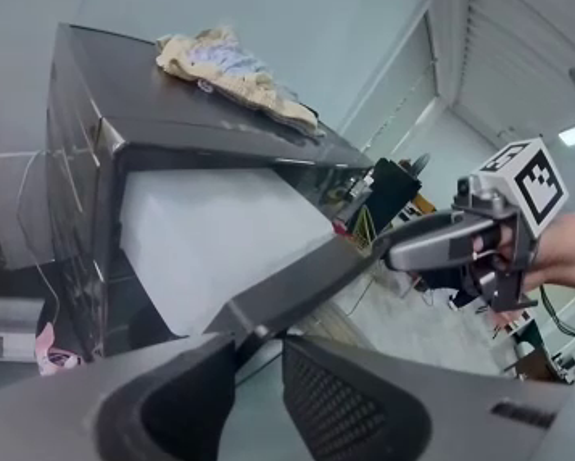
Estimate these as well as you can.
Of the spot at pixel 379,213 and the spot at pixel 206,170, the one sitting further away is the spot at pixel 379,213.
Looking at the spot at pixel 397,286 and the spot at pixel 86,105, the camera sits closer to the spot at pixel 86,105.
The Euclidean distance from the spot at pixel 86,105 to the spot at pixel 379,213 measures 2.95 m.
